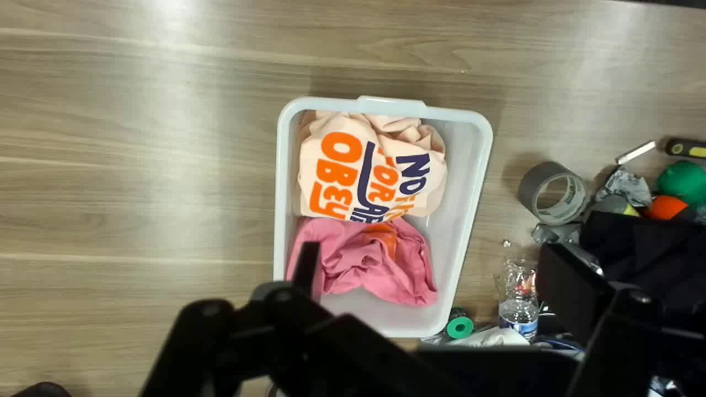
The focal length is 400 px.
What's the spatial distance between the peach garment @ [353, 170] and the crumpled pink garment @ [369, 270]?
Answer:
0.176 metres
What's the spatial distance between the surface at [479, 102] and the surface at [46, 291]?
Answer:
0.760 metres
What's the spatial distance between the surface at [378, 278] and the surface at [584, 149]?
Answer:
0.376 metres
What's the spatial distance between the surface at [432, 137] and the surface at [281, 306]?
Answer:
0.478 metres
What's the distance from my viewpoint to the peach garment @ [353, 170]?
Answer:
0.536 metres
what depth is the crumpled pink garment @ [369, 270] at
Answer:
0.628 metres
